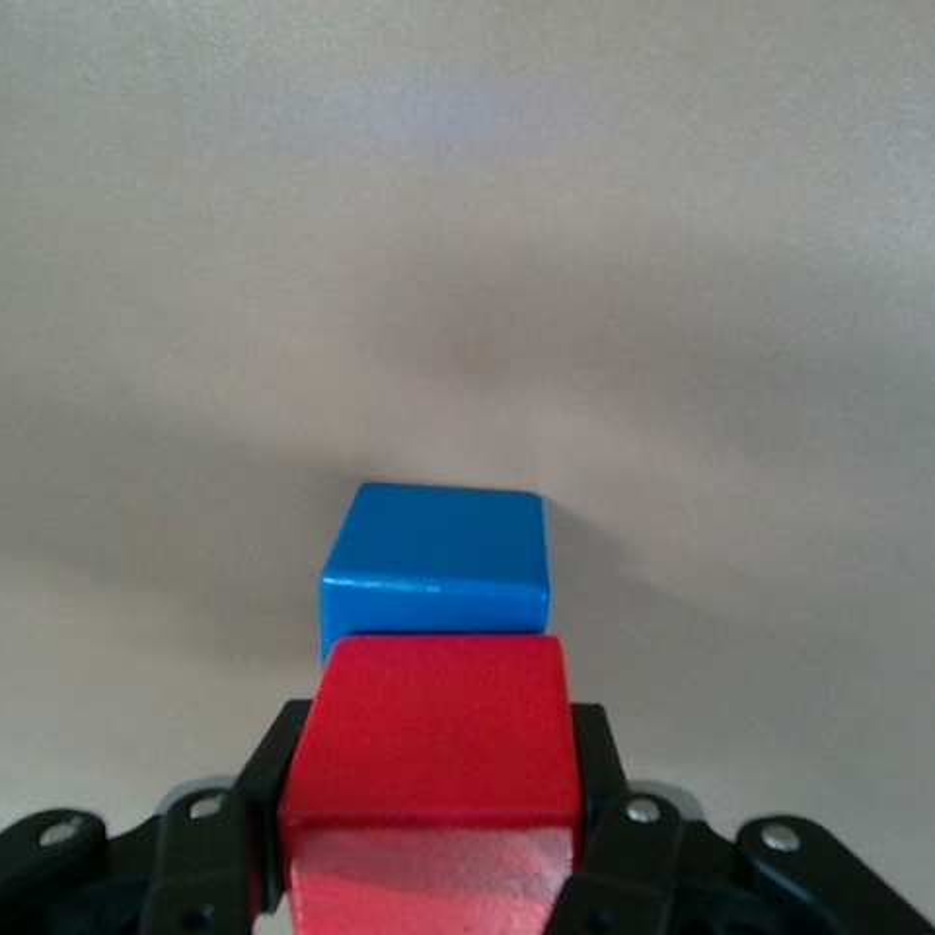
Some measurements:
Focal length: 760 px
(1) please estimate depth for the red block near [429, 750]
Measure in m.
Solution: Roughly 0.129 metres from the viewpoint.
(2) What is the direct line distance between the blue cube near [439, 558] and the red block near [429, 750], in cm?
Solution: Estimated: 5.0 centimetres.
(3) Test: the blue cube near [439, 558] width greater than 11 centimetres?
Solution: No
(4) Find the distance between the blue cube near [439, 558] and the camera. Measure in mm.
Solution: That's 171 millimetres.
